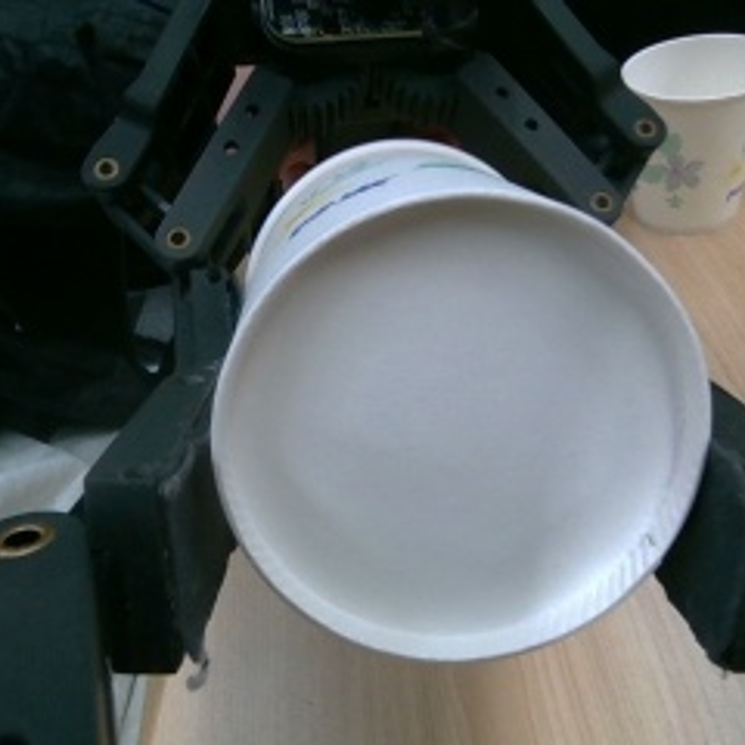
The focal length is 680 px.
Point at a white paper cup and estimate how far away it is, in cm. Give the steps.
Location: (460, 417)
Endpoints: (342, 636), (557, 205)
Apparent size = sqrt((557 - 342)^2 + (636 - 205)^2) = 482 px
Physical size: about 5.3 cm
Depth = focal length * physical size / apparent size = 680 * 5.3 / 482 = 7.5 cm
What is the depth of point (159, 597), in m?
0.07
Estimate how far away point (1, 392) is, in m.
0.34
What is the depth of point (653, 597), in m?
0.23
